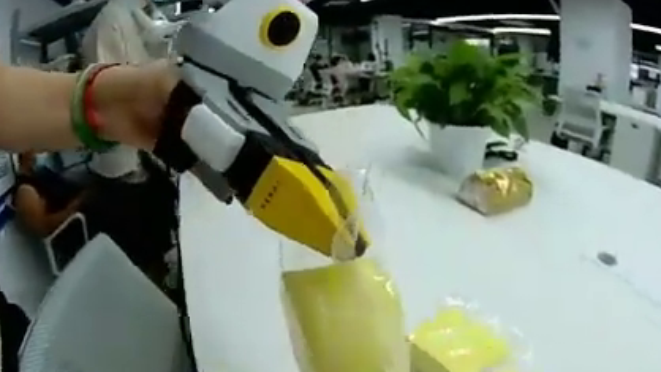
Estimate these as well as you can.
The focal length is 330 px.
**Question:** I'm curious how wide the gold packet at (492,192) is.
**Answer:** Approx. 3.2 inches

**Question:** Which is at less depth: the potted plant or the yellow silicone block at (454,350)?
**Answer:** The yellow silicone block

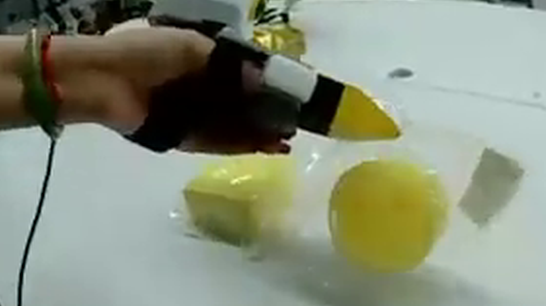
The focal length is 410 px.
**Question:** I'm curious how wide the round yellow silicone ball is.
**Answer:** Approx. 3.1 inches

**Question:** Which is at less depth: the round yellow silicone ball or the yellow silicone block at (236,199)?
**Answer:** The round yellow silicone ball

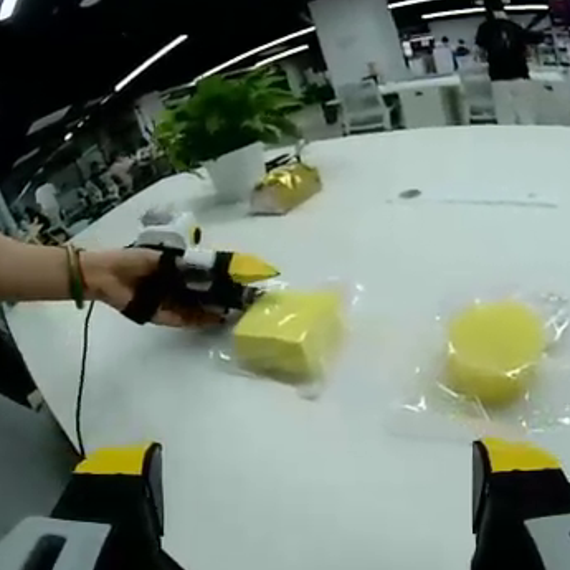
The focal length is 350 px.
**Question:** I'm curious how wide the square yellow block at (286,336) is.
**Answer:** Approx. 4.1 inches

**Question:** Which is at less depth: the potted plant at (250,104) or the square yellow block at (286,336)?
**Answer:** The square yellow block

